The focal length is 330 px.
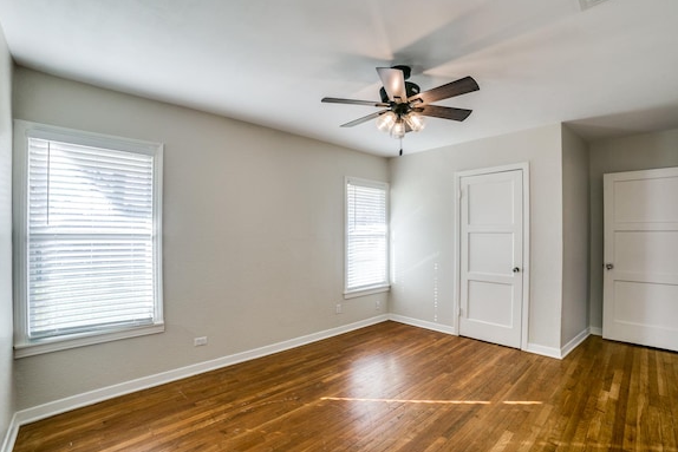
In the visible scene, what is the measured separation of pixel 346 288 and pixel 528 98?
309cm

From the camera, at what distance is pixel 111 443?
222cm

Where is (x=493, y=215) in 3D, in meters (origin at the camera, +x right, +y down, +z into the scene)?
(1.94, -0.13, 4.11)

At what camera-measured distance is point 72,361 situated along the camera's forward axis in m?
2.64

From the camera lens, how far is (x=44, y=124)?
2558 mm

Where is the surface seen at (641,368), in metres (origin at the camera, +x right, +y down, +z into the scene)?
(3.07, 1.45, 3.26)

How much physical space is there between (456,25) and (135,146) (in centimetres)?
272

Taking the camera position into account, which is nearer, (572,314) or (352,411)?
(352,411)

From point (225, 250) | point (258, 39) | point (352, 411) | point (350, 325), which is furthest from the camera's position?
point (350, 325)

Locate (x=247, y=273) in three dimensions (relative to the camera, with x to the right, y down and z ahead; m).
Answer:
(-1.00, 0.52, 3.66)

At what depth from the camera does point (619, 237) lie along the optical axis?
4067 mm

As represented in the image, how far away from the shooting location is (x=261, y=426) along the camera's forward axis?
2.38 m

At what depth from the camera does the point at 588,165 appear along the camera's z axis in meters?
4.38

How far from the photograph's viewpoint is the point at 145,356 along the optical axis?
298 centimetres

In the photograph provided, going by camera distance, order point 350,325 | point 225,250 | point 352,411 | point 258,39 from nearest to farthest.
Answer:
1. point 258,39
2. point 352,411
3. point 225,250
4. point 350,325

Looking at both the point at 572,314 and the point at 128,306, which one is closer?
the point at 128,306

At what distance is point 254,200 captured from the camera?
12.3 feet

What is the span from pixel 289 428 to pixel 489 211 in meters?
3.31

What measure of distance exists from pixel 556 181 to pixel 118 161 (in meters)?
4.35

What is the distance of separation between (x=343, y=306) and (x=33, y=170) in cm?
348

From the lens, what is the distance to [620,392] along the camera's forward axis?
9.13ft

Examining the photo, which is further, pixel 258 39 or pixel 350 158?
pixel 350 158

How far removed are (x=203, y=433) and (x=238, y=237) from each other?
1849mm
